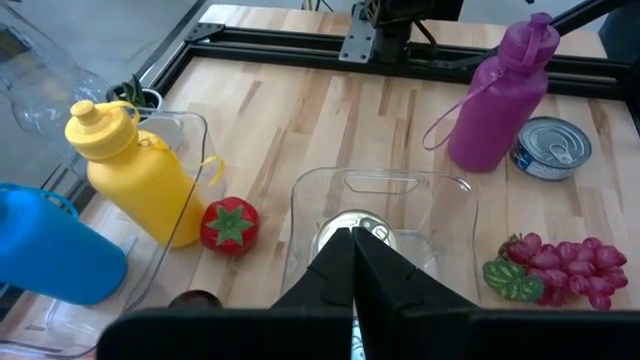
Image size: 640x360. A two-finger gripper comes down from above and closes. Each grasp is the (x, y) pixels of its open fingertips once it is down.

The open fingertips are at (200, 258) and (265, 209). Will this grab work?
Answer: Yes

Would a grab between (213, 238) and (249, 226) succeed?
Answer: No

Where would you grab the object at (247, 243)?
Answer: [[196, 253], [265, 208]]

